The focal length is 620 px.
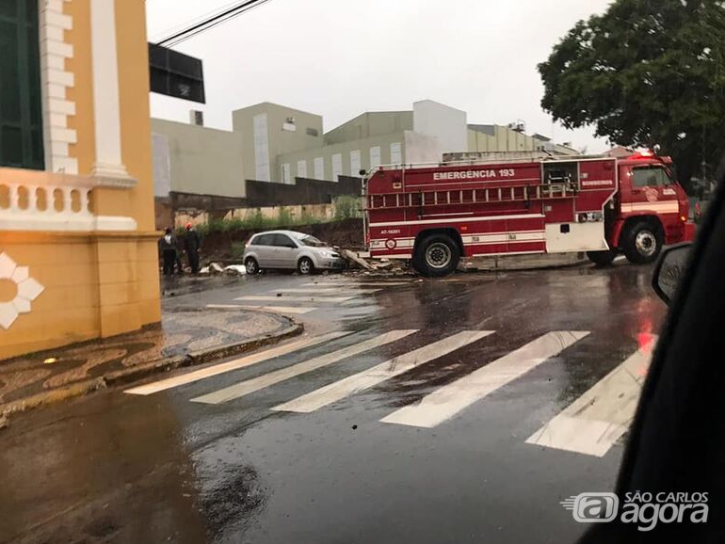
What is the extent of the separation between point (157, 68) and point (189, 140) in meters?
25.4

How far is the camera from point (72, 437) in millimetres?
5223

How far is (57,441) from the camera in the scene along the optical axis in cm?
512

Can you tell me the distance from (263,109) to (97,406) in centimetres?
4526

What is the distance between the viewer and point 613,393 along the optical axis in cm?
533

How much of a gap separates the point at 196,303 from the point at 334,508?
39.7ft

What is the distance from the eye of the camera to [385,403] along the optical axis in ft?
18.2

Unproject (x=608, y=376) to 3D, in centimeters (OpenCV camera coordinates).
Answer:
(235, 100, 590)

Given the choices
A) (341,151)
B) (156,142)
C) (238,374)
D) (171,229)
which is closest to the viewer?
(238,374)

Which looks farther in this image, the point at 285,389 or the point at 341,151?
the point at 341,151

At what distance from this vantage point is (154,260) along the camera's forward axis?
10.1 m

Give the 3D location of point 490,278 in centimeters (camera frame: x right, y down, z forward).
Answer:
(338, 16, 1635)

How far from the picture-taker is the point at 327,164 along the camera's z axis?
47.6 m

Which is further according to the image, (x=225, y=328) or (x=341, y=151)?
(x=341, y=151)

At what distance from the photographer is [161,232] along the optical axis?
10.4 metres

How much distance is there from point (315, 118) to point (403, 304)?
4329cm

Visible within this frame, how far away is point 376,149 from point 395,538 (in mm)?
42833

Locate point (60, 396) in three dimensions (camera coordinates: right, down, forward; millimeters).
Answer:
(-3118, 1289, 6385)

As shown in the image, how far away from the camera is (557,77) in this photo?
94.8 feet

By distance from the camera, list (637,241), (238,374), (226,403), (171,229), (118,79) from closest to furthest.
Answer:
(226,403)
(238,374)
(118,79)
(637,241)
(171,229)

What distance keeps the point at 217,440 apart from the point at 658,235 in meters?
15.4

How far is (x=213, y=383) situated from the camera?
683cm
